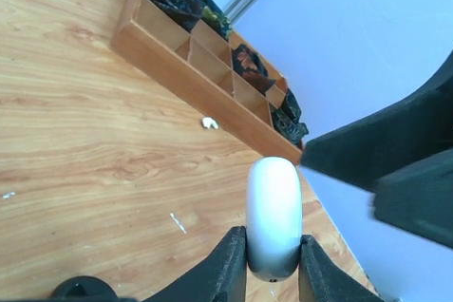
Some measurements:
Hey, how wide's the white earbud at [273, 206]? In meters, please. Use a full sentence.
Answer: The white earbud at [273, 206] is roughly 0.019 meters across.
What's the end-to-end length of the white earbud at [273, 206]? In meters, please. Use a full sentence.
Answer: The span of the white earbud at [273, 206] along its longest direction is 0.045 meters.
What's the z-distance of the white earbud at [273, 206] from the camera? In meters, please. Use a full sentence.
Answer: Looking through the camera, the white earbud at [273, 206] is about 0.126 meters away.
